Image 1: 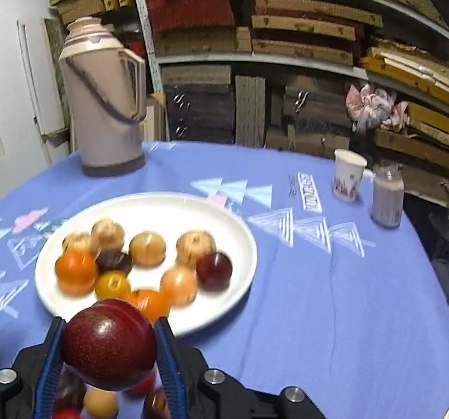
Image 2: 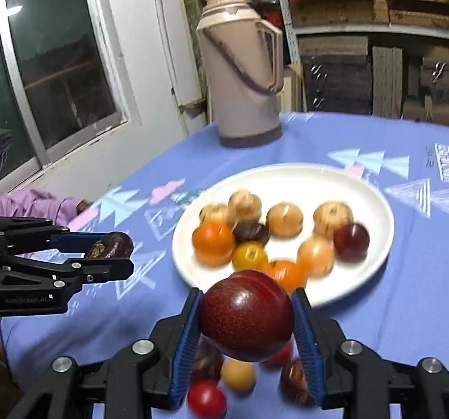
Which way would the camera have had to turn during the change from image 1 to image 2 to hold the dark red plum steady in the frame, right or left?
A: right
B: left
A
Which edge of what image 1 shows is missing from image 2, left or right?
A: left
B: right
B
